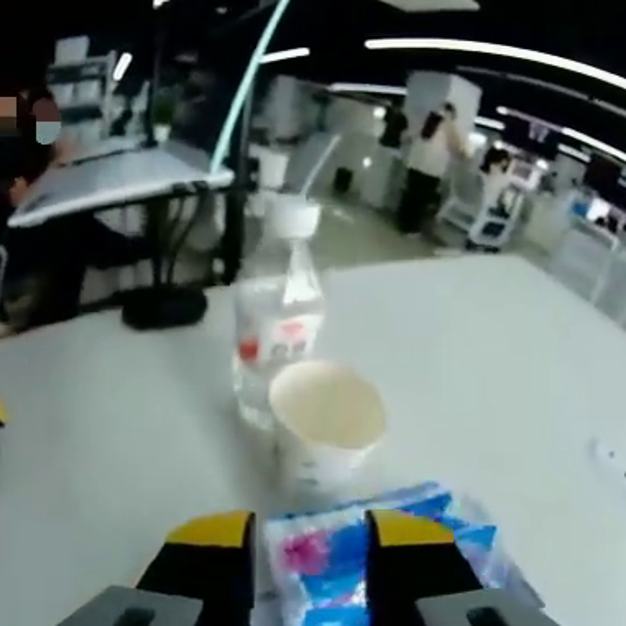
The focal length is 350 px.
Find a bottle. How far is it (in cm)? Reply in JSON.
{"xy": [280, 311], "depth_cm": 20.6}
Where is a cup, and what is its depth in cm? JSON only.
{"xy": [327, 413], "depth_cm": 22.7}
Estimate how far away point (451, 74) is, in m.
2.456
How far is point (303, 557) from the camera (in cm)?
17.2
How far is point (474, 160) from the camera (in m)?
2.428
